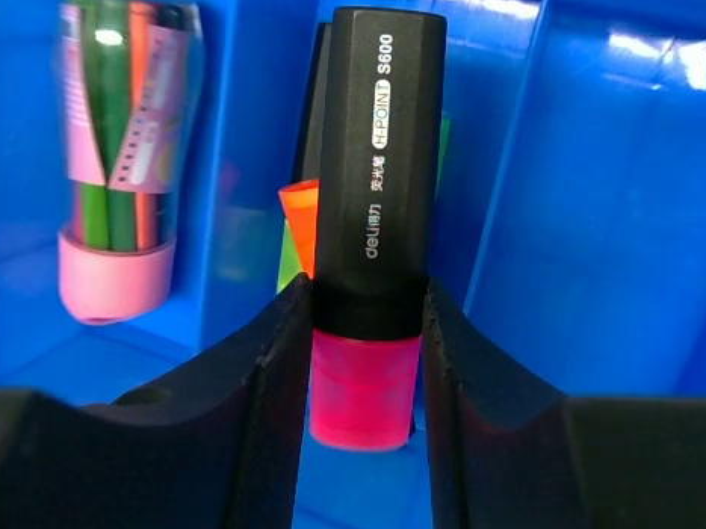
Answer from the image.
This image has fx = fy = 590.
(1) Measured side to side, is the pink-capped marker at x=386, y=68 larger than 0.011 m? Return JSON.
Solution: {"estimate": true}
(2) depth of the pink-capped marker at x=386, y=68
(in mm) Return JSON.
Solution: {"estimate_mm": 121}
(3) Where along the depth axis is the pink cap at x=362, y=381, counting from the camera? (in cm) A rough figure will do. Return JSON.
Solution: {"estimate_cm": 14}
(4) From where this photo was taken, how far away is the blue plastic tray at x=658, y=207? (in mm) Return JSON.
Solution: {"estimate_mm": 201}
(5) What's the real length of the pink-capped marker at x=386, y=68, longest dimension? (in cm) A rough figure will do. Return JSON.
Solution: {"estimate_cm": 10}
